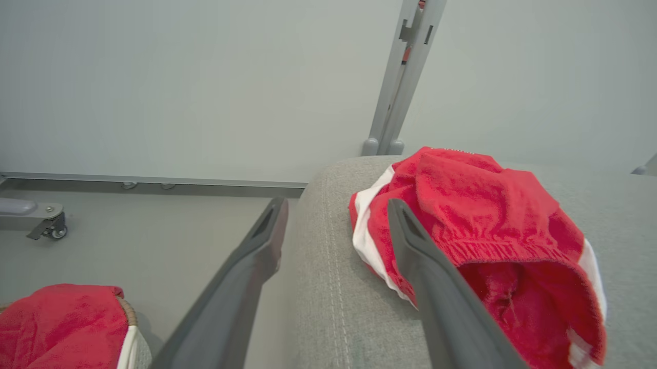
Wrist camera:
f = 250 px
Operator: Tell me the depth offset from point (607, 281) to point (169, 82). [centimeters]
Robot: 28.9 cm
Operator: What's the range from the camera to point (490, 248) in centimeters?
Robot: 14.7 cm
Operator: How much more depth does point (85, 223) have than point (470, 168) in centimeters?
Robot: 41.2 cm
